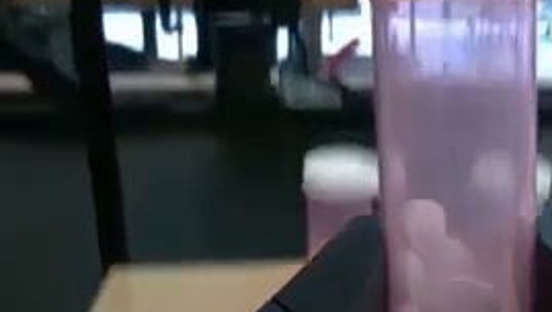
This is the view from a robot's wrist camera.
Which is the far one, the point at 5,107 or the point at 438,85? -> The point at 5,107
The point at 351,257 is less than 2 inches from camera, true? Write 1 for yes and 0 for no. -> 0
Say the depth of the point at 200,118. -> Roughly 23.6 inches
